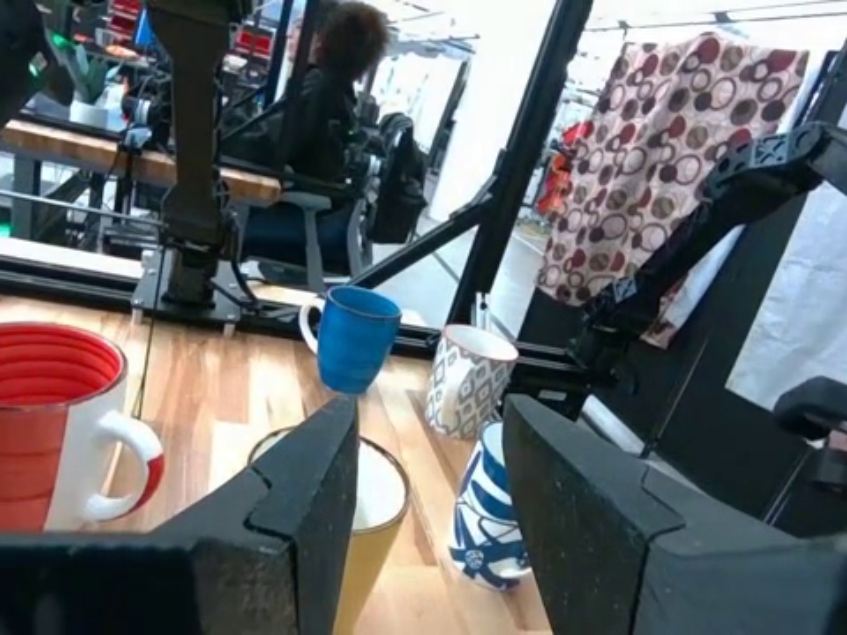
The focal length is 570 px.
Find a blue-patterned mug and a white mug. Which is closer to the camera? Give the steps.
Blue-patterned mug: at (486, 544), depth: about 41.6 cm
White mug: at (475, 360), depth: about 57.5 cm
Depths: 41.6 < 57.5
Closer to the camera: blue-patterned mug
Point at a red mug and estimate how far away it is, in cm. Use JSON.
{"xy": [20, 452], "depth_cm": 25.6}
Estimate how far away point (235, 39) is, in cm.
48.0
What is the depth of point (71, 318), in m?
0.63
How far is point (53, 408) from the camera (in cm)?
25.6
